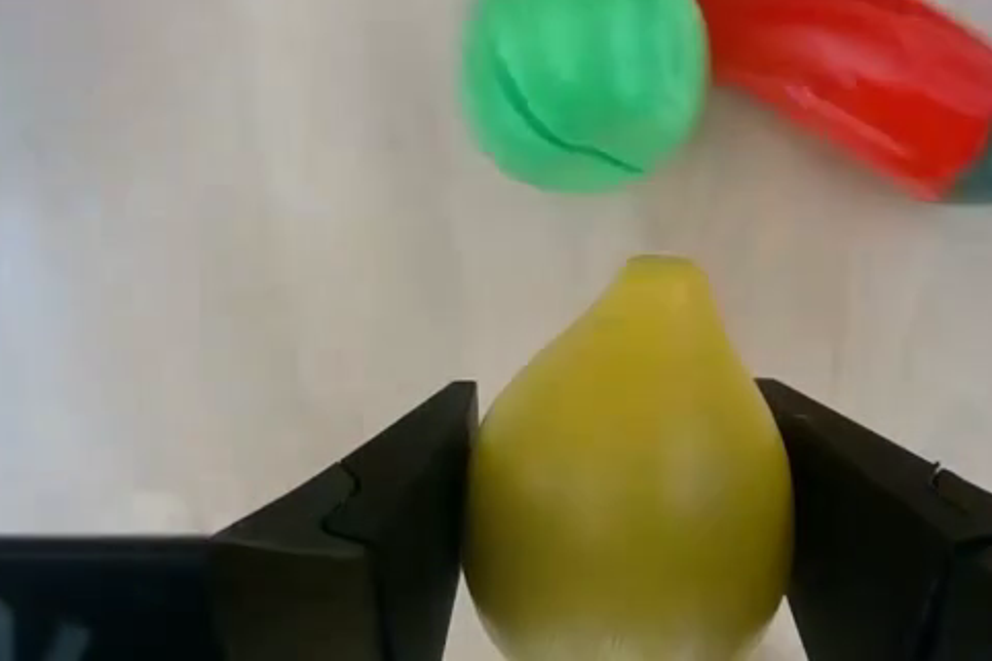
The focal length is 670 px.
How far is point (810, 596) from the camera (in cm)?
7.6
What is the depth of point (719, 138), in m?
0.150
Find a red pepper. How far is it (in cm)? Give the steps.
Position in the image: (830, 44)
Edge pixels: (843, 144), (923, 3)
Size in the image = sqrt((923 - 843)^2 + (144 - 3)^2) = 162 px
Actual size: about 3.1 cm
Depth = focal length * actual size / size in the image = 670 * 3.1 / 162 = 12.8 cm
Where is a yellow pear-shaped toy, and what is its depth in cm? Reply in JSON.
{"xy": [631, 549], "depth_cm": 6.5}
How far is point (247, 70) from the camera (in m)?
0.162
